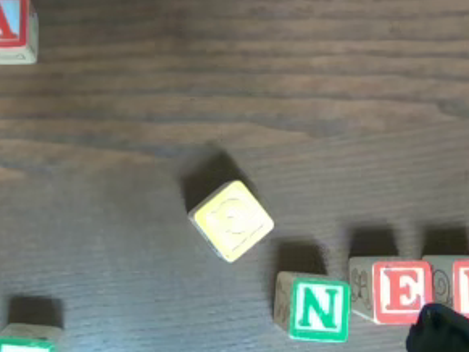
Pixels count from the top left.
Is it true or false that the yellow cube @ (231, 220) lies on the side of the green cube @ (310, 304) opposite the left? False
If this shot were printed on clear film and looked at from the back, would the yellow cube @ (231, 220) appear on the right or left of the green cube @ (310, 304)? Right
